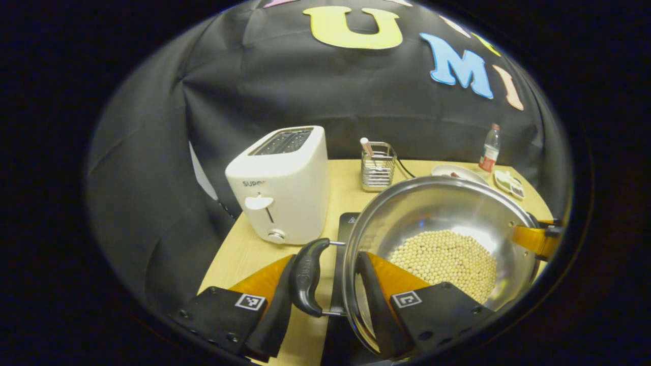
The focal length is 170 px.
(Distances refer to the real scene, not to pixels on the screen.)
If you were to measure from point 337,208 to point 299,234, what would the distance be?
0.430ft

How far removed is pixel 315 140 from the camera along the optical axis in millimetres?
257

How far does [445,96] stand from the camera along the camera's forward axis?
1.236 feet

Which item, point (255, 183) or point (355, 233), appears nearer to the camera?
point (355, 233)

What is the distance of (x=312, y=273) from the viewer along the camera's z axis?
108 mm

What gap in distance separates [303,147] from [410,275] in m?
0.212

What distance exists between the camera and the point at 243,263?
235mm

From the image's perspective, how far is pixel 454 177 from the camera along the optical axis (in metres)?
0.200

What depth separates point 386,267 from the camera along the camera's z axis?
0.349 ft

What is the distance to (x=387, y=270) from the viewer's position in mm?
102

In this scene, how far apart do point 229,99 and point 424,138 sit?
0.704 meters

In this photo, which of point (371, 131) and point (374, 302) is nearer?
point (374, 302)

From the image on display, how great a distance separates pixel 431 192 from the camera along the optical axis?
0.206 metres

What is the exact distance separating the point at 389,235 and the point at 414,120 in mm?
469

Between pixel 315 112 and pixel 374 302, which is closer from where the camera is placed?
pixel 374 302

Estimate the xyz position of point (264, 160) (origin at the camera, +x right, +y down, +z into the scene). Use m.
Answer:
(-0.080, -0.038, 0.198)

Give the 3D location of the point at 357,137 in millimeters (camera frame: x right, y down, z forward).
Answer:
(103, -180, 503)

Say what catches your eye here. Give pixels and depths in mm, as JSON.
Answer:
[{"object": "pot", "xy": [447, 223], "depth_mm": 206}]
